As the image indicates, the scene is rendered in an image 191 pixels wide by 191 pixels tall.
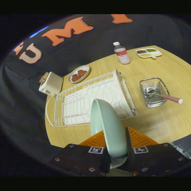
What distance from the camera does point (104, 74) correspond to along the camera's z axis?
399 mm

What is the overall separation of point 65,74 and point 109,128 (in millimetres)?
837

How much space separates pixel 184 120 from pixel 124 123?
24.8cm

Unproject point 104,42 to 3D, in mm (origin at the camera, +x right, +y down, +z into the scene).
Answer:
(35, -454, 537)

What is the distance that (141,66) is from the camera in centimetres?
39.8

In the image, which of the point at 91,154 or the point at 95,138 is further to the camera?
the point at 95,138

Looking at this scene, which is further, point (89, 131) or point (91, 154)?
point (89, 131)

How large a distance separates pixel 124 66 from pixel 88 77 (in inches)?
9.54

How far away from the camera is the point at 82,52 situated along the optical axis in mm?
621

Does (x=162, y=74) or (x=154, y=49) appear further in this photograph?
(x=154, y=49)

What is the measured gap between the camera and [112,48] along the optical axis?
0.574 meters

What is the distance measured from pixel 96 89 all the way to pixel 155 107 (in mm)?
302

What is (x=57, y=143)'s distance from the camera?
45.5cm

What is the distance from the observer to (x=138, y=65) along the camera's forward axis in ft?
1.339

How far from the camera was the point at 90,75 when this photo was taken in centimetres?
56.7

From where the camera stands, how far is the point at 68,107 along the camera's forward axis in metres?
0.519

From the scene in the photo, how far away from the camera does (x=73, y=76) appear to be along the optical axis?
0.641 metres

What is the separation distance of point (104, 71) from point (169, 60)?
403mm

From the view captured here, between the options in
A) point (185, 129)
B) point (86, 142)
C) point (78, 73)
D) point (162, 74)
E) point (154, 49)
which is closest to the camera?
point (86, 142)

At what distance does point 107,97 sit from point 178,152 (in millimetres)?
377

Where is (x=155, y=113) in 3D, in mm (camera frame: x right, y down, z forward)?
(223, 78, 263)

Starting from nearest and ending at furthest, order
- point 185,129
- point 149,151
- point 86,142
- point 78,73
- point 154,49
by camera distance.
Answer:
point 149,151 < point 86,142 < point 185,129 < point 154,49 < point 78,73

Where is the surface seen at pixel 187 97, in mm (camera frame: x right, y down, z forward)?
(364, 5, 201)
